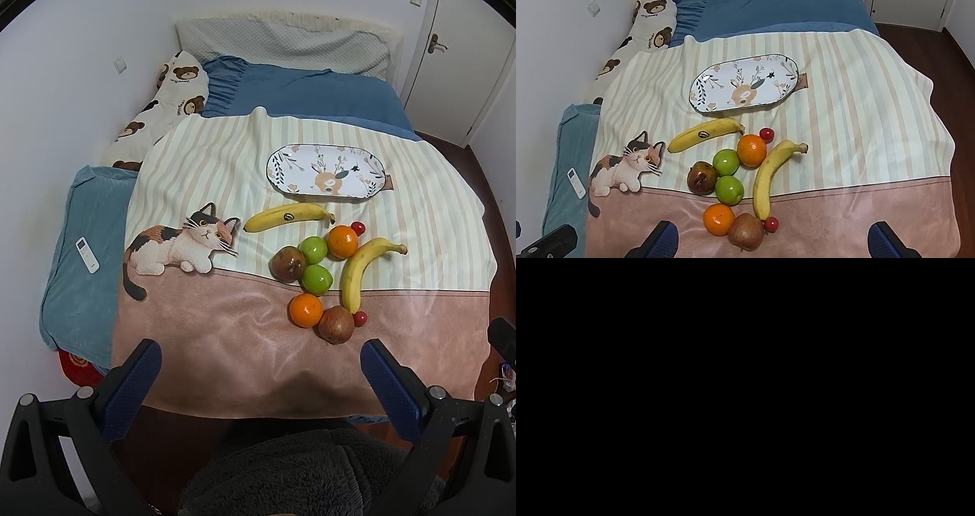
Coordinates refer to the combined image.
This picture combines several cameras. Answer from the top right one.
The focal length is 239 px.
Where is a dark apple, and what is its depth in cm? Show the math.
Pixel: (700, 178)
Endpoints: (696, 194), (707, 162)
Size in pixels = √((707 − 696)² + (194 − 162)²) = 34 px
Physical size ≈ 7.0 cm
Depth = focal length × physical size ÷ size in pixels = 239 × 7.0 ÷ 34 = 49.2 cm
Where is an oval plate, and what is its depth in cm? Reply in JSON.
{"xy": [745, 85], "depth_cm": 57.2}
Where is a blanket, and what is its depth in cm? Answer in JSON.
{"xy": [850, 133], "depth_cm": 44.3}
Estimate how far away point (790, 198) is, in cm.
44.2
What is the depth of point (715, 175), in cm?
47.8
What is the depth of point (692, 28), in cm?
125.5
